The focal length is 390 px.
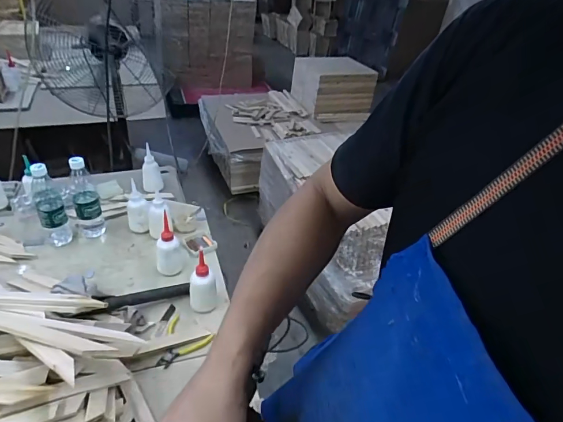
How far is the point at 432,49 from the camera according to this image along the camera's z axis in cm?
30.4

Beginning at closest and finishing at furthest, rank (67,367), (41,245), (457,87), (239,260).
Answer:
(457,87)
(67,367)
(41,245)
(239,260)

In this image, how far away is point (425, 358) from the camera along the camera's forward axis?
0.830ft

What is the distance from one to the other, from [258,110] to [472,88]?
2.265m

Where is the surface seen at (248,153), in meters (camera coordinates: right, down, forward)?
(-0.183, -0.317, 2.159)

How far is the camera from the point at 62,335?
61.4cm

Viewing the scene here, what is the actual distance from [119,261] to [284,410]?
27.41 inches

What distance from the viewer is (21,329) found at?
2.001 ft

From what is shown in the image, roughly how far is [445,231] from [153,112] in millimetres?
1646

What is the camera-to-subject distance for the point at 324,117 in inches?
96.46

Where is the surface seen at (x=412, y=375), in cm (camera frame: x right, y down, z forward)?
(8.7, 10.9, 25.8)

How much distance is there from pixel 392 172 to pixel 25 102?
202.5 centimetres

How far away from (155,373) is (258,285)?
479mm

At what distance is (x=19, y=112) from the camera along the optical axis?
1.779 m

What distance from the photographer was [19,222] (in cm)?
109.9

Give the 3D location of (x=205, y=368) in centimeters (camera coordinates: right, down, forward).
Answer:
(-7.3, 15.1, 37.5)

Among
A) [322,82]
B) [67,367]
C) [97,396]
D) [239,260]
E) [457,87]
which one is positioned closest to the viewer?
[457,87]

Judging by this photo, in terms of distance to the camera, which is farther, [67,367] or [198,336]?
[198,336]

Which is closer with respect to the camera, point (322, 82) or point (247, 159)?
point (247, 159)

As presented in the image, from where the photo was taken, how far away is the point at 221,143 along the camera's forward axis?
7.538 feet

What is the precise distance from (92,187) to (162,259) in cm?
38.5

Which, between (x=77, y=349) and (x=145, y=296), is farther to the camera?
(x=145, y=296)

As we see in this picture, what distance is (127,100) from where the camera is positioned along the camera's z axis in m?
1.640
